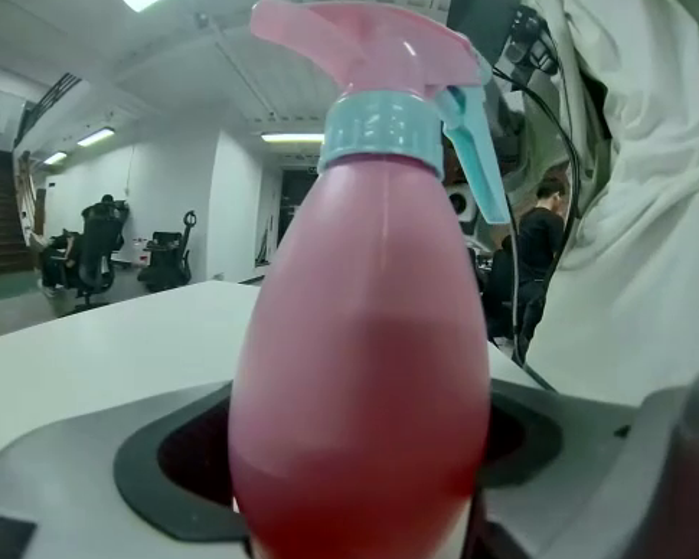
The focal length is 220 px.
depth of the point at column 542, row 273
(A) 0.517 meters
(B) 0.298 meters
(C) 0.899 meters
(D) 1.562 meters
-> C
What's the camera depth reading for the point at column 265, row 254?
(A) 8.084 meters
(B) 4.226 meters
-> B
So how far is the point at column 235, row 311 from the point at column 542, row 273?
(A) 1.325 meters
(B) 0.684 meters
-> A
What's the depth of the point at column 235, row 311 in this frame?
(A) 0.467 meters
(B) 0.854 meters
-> A
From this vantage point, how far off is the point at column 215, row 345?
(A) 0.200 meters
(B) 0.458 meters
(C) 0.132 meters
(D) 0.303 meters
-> D
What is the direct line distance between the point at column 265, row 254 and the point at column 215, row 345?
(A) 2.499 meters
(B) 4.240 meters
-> B
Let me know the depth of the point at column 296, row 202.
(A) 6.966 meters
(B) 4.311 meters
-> B
